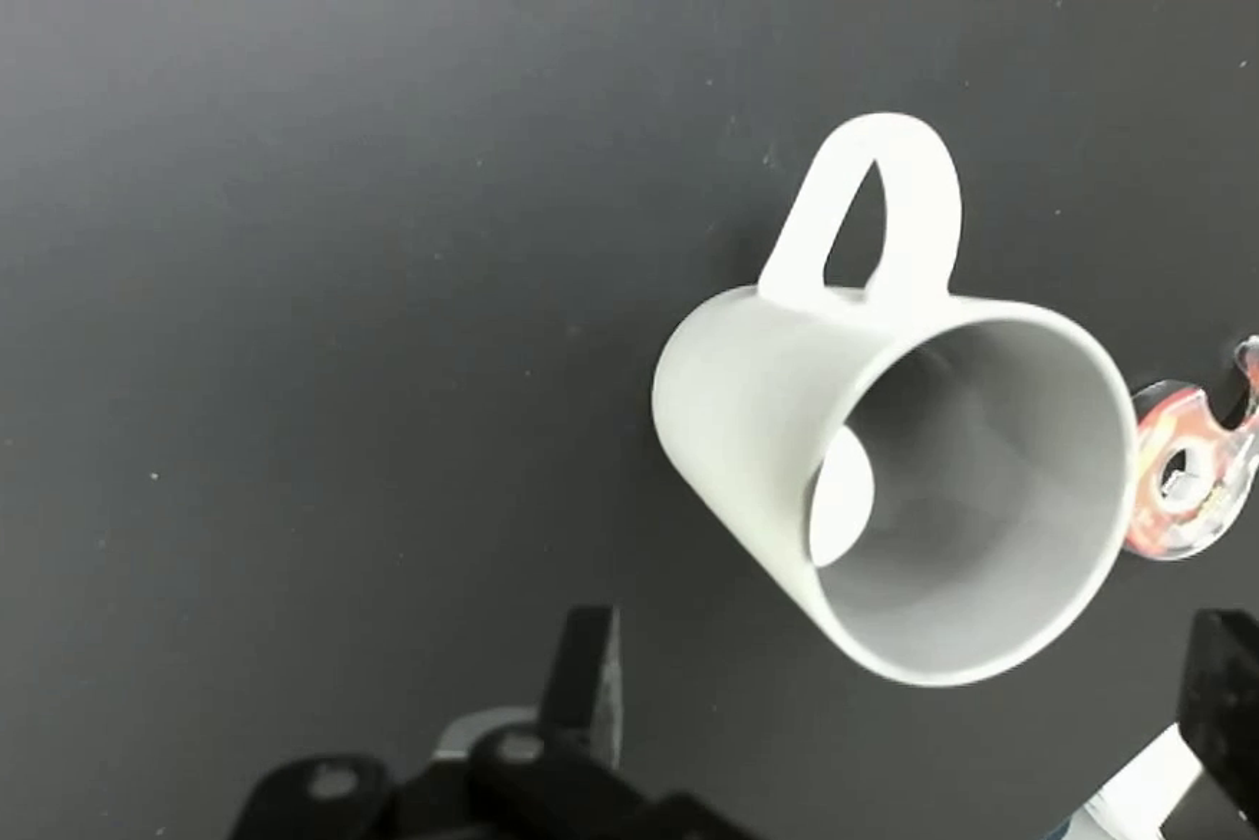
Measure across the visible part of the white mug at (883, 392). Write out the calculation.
Physical span ~ 12.5 cm
Edge pixels: (769, 258), (1074, 617)
Apparent span = sqrt((1074 - 769)**2 + (617 - 258)**2) = 471 px
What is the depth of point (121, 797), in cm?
31.1
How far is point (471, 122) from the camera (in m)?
0.287
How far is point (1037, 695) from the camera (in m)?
0.422
